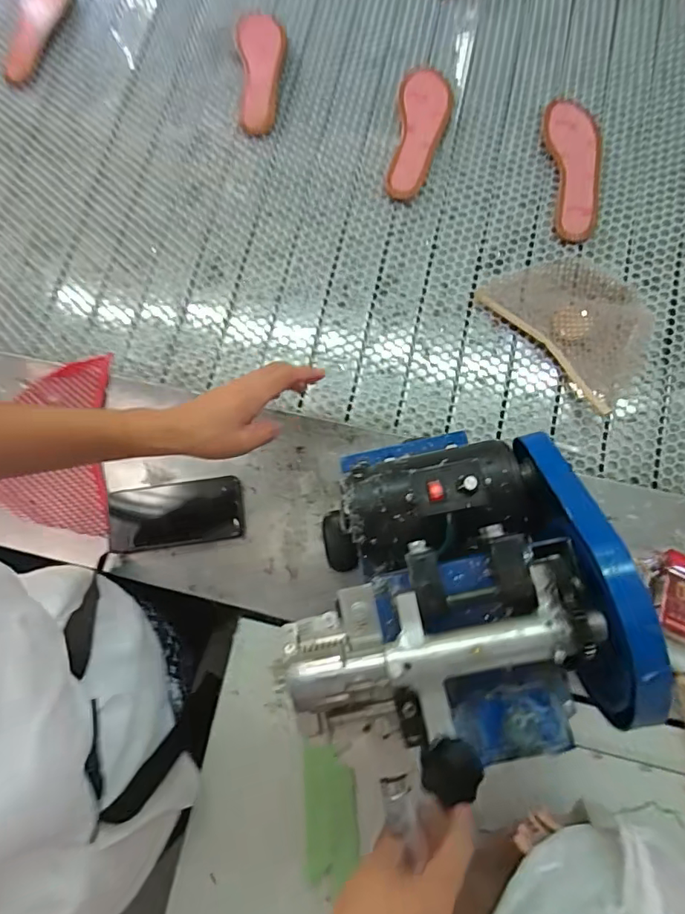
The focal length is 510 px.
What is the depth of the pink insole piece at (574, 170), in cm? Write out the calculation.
Edges: (565, 99), (585, 242)
Actual size ≈ 20.2 cm
Size in the image = √((585 − 565)² + (242 − 99)²) = 144 px
Distance = focal length × actual size / size in the image = 510 × 20.2 / 144 = 71.5 cm
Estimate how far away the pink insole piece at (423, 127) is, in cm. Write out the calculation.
Edges: (429, 67), (408, 202)
Actual size ≈ 19.7 cm
Size in the image = √((429 − 408)² + (202 − 67)²) = 137 px
Distance = focal length × actual size / size in the image = 510 × 19.7 / 137 = 73.3 cm
